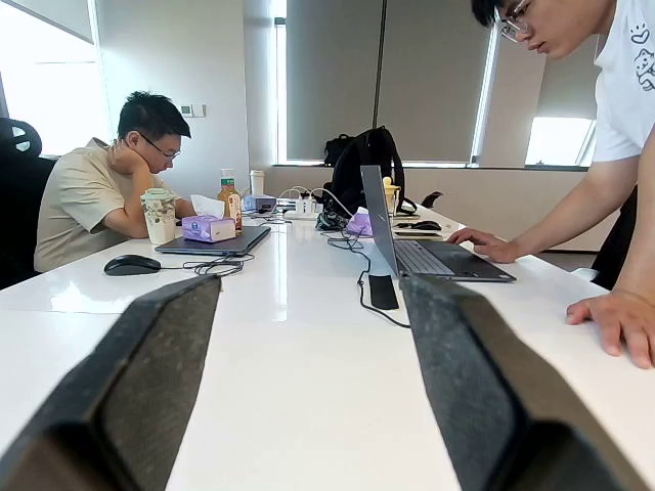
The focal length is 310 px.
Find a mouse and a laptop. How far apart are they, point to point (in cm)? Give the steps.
Mouse: at (128, 265), depth ≈ 65.7 cm
Laptop: at (237, 246), depth ≈ 82.5 cm
Offset across the image ≈ 19.1 cm
Depth offset = 82.5 − 65.7 = 16.8 cm
Total distance = √(offset across the image² + depth offset²) = √(19.1² + 16.8²) = 25.4 cm
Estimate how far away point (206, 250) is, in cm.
78.7
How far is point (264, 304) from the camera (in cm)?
53.6
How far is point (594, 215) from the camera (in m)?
0.695
